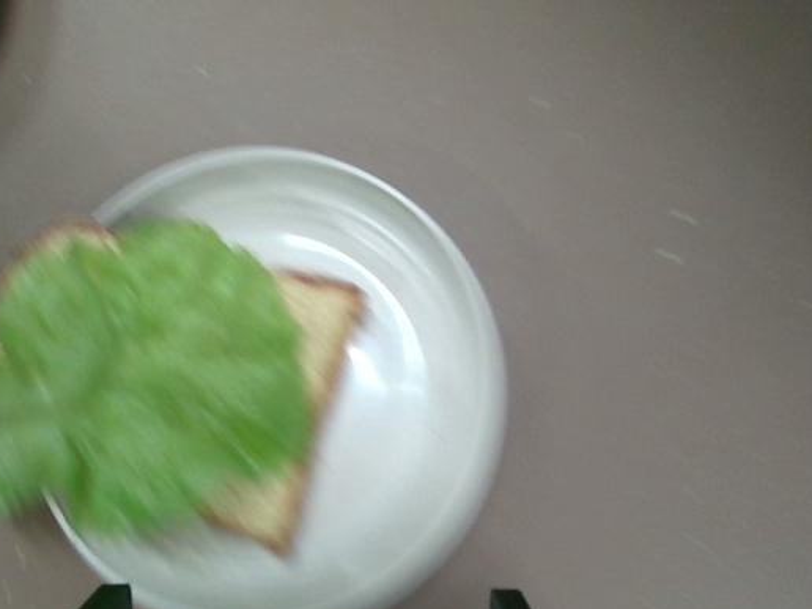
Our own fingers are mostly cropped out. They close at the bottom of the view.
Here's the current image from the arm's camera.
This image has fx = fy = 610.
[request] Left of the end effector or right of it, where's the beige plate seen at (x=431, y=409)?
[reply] From what I can see, right.
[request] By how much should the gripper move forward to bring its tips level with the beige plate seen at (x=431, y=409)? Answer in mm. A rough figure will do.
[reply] About 99 millimeters, forward only.
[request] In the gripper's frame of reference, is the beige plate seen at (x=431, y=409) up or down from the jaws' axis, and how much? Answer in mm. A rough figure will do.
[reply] Shift 36 millimeters up to line up.
